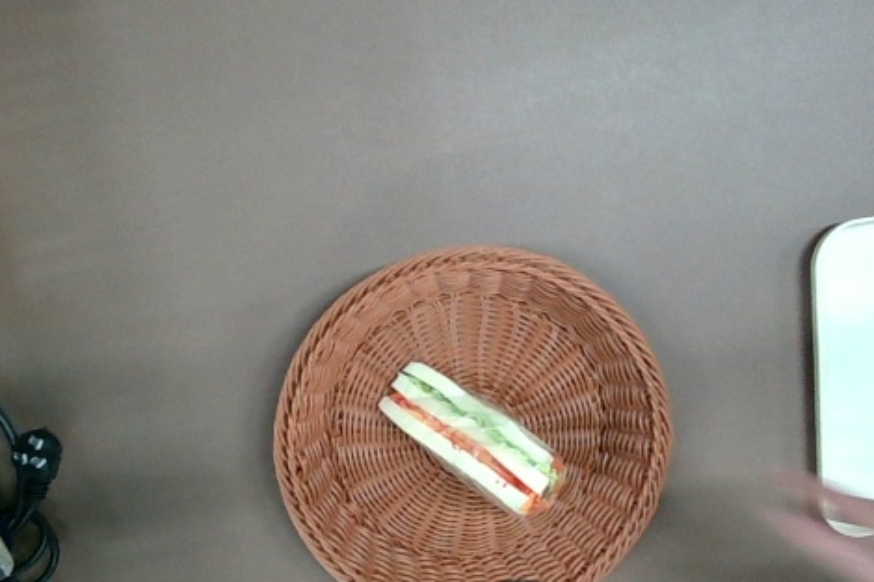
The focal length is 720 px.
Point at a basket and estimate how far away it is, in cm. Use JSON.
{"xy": [506, 320], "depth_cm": 55.8}
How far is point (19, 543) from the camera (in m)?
0.596
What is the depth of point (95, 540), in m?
0.600
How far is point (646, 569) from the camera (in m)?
0.614
